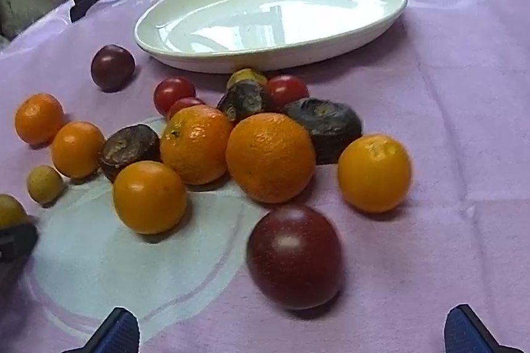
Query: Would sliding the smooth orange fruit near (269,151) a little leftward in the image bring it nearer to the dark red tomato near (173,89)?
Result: yes
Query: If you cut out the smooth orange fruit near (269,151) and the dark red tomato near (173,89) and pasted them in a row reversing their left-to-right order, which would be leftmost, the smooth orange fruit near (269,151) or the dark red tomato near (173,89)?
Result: the smooth orange fruit
